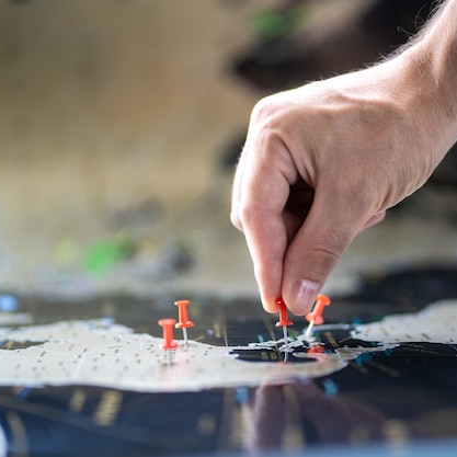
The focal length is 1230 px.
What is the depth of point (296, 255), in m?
0.518
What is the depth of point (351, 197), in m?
0.513
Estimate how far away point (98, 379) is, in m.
0.511
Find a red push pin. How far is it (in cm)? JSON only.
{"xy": [283, 319], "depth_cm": 54.4}
